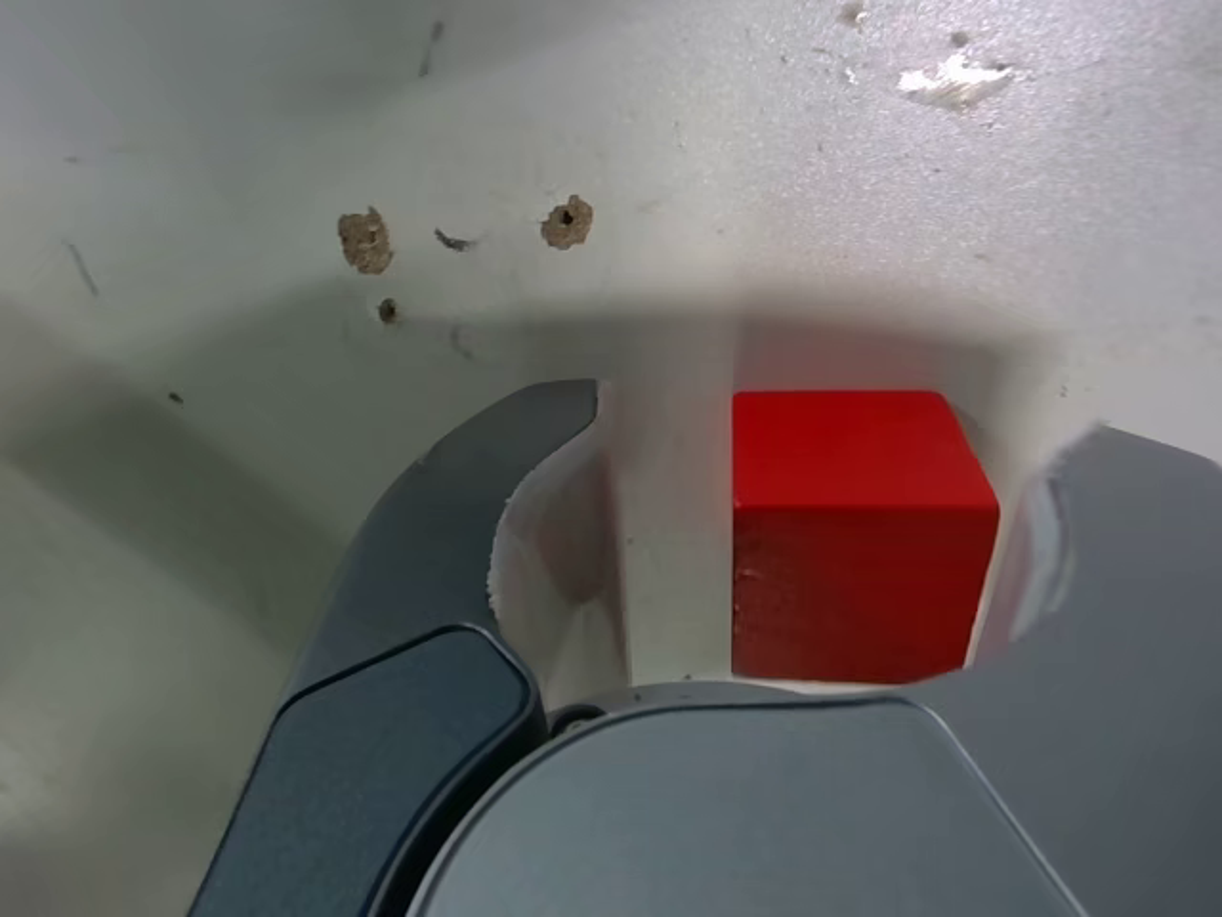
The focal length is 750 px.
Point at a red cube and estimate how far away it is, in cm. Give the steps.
Position in the image: (875, 587)
Opposite edges: (734, 537), (993, 537)
Size in pixels = 993 − 734 = 259 px
Physical size ≈ 3.7 cm
Depth = focal length × physical size / size in pixels = 750 × 3.7 / 259 = 10.7 cm
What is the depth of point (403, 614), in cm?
7.7
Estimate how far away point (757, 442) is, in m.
0.12
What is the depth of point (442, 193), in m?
0.13
